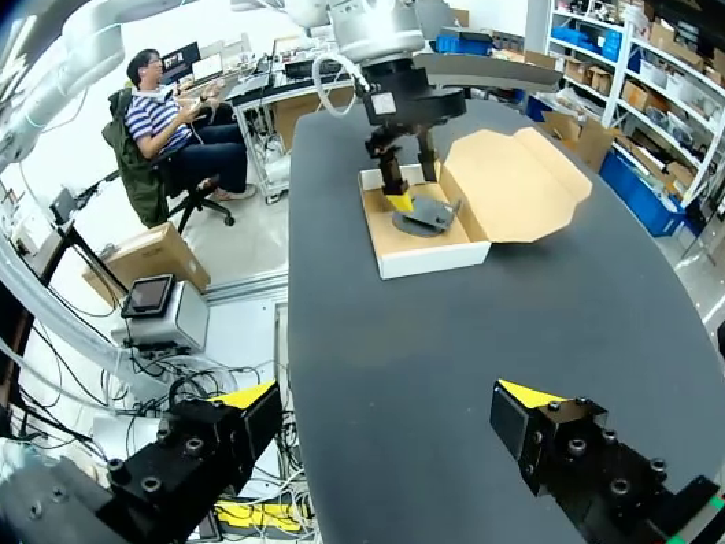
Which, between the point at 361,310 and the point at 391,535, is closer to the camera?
the point at 391,535

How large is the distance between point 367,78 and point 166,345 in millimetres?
1177

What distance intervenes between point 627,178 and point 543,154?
2.22 m

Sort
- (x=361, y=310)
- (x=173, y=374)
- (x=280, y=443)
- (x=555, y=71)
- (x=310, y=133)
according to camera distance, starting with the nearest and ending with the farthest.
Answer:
(x=361, y=310), (x=310, y=133), (x=280, y=443), (x=173, y=374), (x=555, y=71)

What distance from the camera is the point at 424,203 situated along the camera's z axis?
41.3 centimetres

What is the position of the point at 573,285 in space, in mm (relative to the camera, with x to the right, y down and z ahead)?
(292, 16, 324)

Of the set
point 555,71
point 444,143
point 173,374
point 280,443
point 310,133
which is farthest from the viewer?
point 555,71

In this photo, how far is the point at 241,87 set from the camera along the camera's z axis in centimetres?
128.7

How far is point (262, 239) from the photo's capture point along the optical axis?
154.6cm

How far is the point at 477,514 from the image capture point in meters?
0.18

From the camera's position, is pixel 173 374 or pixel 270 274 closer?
pixel 173 374

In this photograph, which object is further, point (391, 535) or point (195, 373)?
point (195, 373)

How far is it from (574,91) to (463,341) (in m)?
3.91

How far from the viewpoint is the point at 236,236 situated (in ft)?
5.22

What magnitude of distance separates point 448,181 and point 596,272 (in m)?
0.28

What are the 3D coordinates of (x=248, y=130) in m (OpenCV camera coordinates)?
(-0.632, -0.768, 1.353)

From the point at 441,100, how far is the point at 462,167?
182mm

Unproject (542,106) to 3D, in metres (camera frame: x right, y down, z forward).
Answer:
(1.764, -1.737, 2.158)

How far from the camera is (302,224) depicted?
44.2 centimetres

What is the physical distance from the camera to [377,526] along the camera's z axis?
18.5 centimetres

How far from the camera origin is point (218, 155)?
1.30 metres

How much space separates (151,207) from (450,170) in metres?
1.69

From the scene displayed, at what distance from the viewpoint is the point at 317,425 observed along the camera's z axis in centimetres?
25.5
